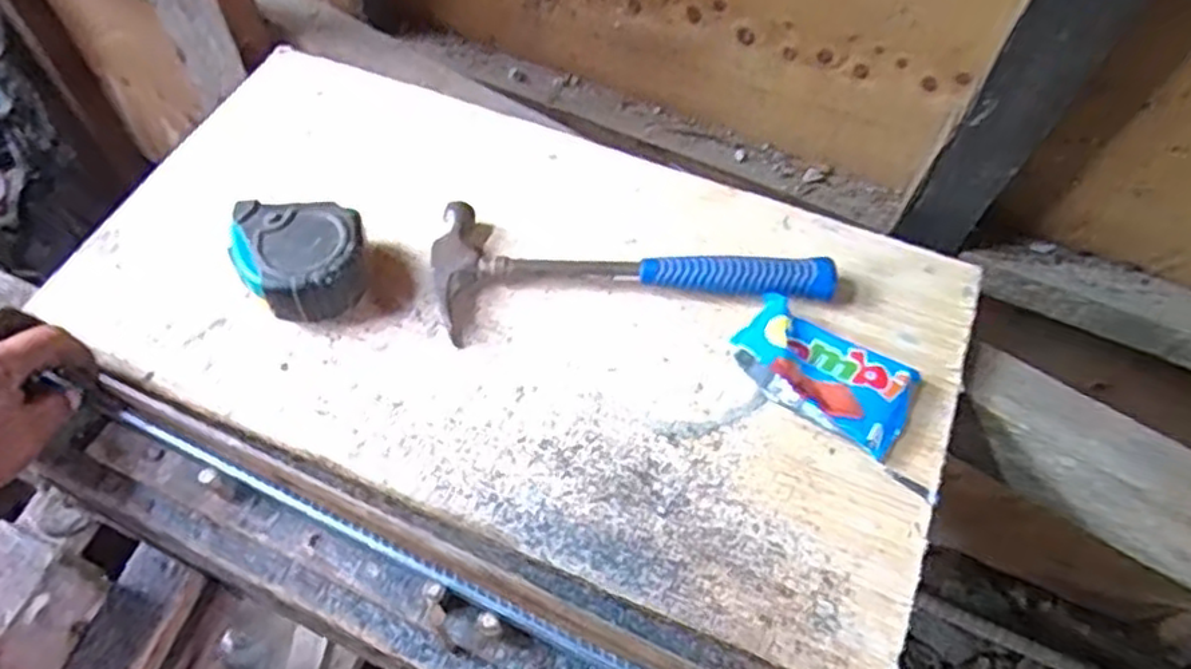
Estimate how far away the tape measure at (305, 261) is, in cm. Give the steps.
Opposite edges: (229, 258), (365, 258)
Real size parallel to the image plane ≈ 8.6 cm
Size in pixels = 365 - 229 = 136 px
Focal length ≈ 820 px
Depth = focal length · real size / size in pixels = 820 · 8.6 / 136 = 51.9 cm
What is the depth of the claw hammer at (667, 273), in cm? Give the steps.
Opposite edges: (438, 308), (831, 260)
Real size parallel to the image plane ≈ 26.1 cm
Size in pixels = √((831 - 438)² + (308 - 260)²) = 396 px
Depth = focal length · real size / size in pixels = 820 · 26.1 / 396 = 54.0 cm
